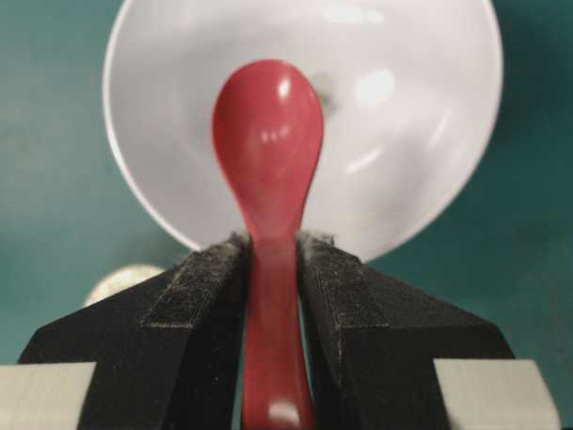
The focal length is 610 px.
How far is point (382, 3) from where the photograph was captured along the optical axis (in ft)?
0.903

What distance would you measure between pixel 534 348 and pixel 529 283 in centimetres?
2.8

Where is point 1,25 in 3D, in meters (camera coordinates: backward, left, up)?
(-0.336, 0.157, 0.104)

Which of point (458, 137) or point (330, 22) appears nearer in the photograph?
point (458, 137)

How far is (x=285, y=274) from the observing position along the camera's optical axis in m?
0.155

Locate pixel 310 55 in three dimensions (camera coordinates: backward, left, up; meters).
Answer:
(-0.286, -0.011, 0.075)

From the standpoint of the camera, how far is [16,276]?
1.061 feet

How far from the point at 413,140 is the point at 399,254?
54mm

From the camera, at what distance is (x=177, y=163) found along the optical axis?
0.252m

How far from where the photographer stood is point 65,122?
12.71 inches

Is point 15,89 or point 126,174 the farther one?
point 15,89

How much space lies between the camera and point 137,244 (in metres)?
0.310

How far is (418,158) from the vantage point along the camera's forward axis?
250 millimetres

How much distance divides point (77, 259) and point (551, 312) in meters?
0.229

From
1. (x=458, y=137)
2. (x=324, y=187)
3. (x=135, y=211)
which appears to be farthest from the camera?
(x=135, y=211)

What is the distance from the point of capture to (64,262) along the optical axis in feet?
1.043

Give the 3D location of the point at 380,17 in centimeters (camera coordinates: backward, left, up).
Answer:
(-27.7, -4.2, 8.9)

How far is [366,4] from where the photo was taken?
10.94 inches

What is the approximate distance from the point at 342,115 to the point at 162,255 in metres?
0.113

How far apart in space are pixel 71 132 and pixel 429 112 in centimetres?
18.5

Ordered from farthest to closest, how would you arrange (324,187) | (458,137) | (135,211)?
(135,211), (324,187), (458,137)

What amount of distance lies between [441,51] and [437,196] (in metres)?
0.073

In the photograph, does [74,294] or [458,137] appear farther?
[74,294]
